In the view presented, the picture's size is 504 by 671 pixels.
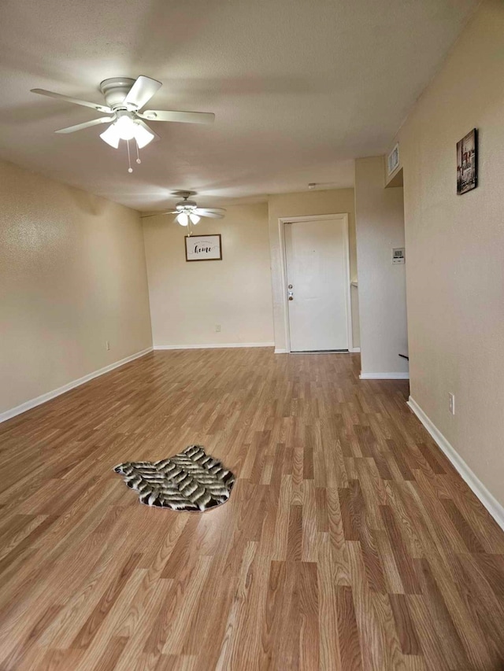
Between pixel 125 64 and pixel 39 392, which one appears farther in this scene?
pixel 39 392

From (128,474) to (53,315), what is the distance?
265 cm

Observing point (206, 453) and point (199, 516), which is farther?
point (206, 453)

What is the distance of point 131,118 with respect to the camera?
7.86 ft

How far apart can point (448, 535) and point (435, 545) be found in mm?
103

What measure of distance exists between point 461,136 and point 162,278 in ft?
18.3

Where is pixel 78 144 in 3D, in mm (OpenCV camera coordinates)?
(-1404, -1547, 3316)

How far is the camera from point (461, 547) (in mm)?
1678

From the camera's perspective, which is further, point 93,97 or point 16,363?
point 16,363

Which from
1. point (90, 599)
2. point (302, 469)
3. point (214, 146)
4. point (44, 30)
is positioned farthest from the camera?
point (214, 146)

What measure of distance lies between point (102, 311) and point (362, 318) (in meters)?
3.37

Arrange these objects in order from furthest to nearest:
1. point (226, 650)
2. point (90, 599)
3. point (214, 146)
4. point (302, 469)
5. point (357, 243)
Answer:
1. point (357, 243)
2. point (214, 146)
3. point (302, 469)
4. point (90, 599)
5. point (226, 650)

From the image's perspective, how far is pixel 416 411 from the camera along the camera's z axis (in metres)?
3.25

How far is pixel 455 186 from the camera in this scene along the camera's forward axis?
2205 mm

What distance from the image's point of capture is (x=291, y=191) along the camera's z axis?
573 cm

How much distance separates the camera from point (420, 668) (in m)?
1.18

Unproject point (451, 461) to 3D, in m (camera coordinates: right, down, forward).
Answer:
(1.17, 0.74, 2.39)

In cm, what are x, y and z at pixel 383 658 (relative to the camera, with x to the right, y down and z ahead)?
(39, 96, 122)

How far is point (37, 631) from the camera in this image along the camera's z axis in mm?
1395

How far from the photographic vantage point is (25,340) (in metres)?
4.00

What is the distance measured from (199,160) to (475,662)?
4.04 m

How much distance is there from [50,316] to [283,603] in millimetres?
3897

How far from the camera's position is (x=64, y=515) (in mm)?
2100
